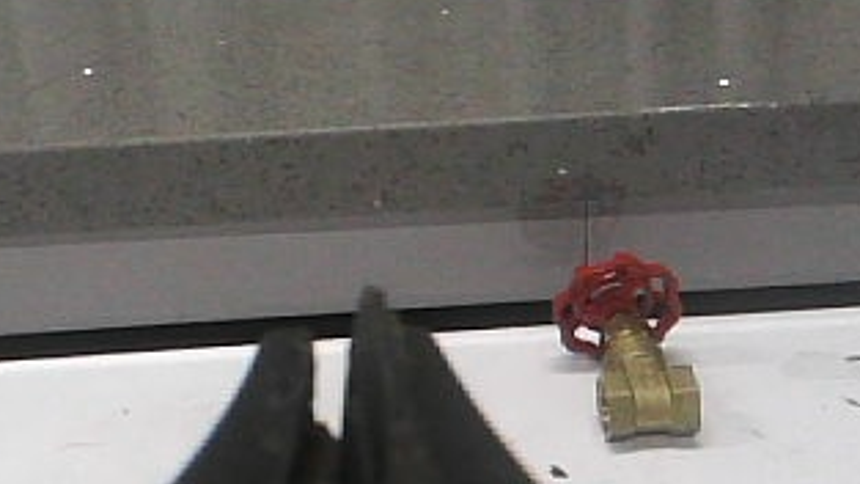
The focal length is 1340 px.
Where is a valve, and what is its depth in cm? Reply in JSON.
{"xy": [616, 309], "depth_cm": 53.7}
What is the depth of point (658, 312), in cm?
54.4
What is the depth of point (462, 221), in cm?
58.3
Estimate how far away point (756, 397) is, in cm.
52.3
